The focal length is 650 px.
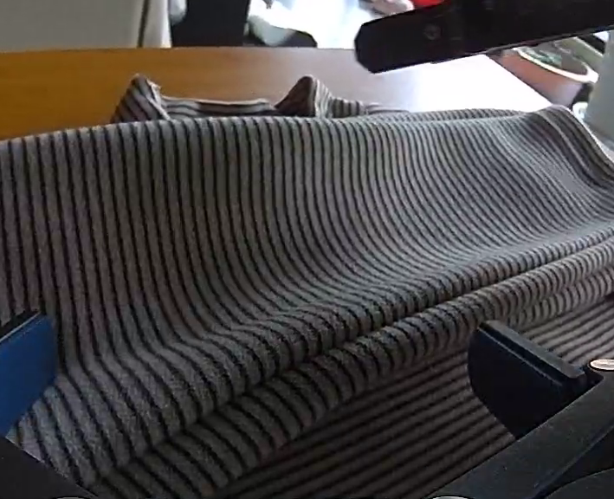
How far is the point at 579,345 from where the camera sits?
0.657 feet

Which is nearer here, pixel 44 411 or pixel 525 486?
pixel 525 486

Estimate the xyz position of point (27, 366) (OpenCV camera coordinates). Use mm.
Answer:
(-55, 25, 121)

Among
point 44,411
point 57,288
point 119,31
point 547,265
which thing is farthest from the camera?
point 119,31

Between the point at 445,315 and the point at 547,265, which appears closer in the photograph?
the point at 445,315

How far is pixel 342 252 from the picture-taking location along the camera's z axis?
0.183 meters

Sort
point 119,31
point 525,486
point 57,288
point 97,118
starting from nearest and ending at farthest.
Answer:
1. point 525,486
2. point 57,288
3. point 97,118
4. point 119,31

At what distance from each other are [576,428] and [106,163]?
0.130 metres

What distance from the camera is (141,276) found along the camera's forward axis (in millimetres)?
158

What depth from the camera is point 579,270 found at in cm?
19.8

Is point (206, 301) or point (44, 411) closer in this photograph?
point (44, 411)

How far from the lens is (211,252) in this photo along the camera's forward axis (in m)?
0.166

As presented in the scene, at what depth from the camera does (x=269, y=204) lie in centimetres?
17.9

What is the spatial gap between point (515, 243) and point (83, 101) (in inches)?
7.70

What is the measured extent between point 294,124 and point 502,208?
81 millimetres

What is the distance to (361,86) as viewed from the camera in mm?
365

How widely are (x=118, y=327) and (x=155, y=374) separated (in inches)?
0.63

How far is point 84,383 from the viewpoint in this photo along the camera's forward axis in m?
0.134

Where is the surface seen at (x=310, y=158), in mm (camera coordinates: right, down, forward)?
(1, -26, 189)

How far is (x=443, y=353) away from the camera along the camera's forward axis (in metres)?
0.167

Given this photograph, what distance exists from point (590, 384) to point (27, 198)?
0.138 metres

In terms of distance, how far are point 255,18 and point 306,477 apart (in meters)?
1.645

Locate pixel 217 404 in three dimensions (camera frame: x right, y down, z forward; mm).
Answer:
(-19, 35, 141)
